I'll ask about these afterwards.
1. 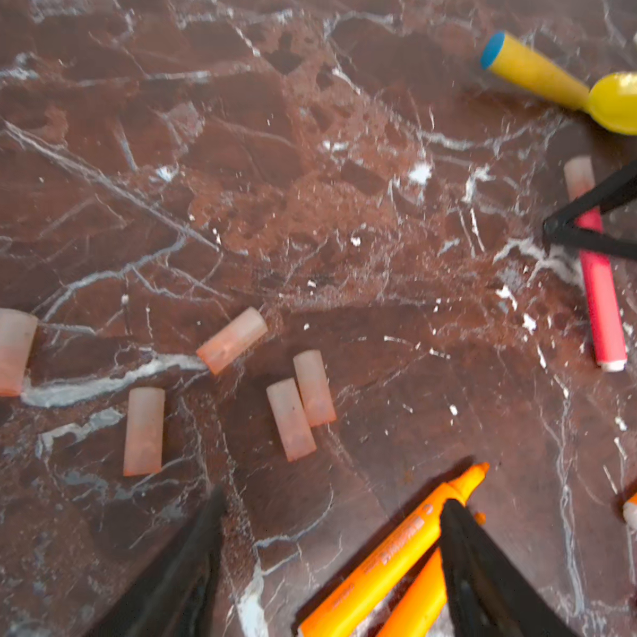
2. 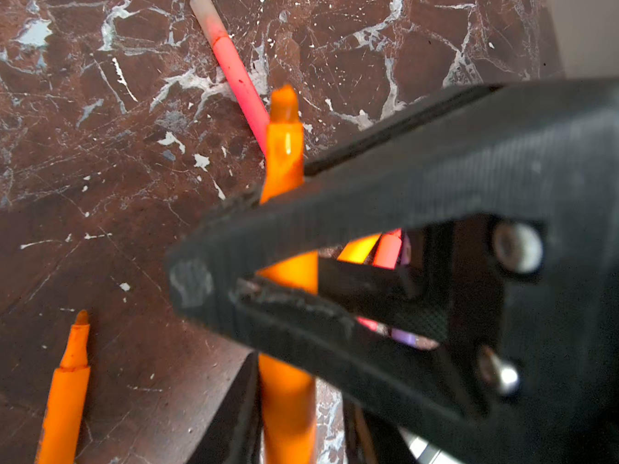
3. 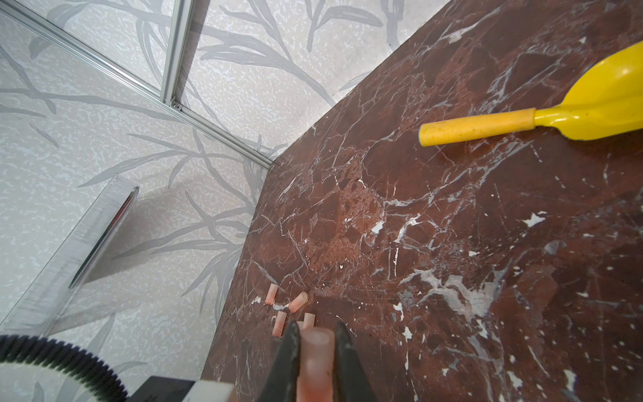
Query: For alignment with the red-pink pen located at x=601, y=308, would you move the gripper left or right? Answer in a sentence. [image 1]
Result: With the gripper as reference, the red-pink pen located at x=601, y=308 sits to the right.
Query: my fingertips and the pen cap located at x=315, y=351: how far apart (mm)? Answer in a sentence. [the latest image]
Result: The pen cap located at x=315, y=351 sits 21 millimetres from the gripper's fingertips.
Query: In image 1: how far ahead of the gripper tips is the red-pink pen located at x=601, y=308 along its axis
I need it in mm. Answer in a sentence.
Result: The remaining forward travel before the fingers are even with the red-pink pen located at x=601, y=308 is 152 millimetres.
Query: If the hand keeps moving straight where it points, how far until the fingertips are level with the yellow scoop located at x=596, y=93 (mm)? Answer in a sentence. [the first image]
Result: The forward offset of the yellow scoop located at x=596, y=93 from the gripper's fingertips along the tool axis is 316 millimetres.
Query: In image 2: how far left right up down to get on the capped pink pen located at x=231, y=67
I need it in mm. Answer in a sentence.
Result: To aim the arm at the capped pink pen located at x=231, y=67, jog it 48 millimetres left and 64 millimetres up.
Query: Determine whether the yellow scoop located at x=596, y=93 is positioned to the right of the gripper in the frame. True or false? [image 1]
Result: True
